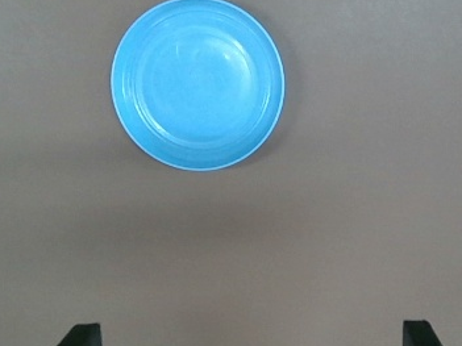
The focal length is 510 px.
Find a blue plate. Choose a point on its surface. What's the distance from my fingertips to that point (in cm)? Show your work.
Where the fingertips would meet: at (252, 330), depth ≈ 16.4 cm
Blue plate: at (198, 84), depth ≈ 59.9 cm
Forward = object depth - fingertip depth = 59.9 - 16.4 = 43.5 cm
Right of the fingertips ≈ -9.2 cm
Down from the fingertips ≈ -13.1 cm
Distance = √(forward² + right² + down²) = √(43.5² + (-9.2)² + (-13.1)²) = 46.4 cm
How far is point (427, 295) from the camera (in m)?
0.640
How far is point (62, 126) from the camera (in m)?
0.615
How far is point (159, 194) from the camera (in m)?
0.626
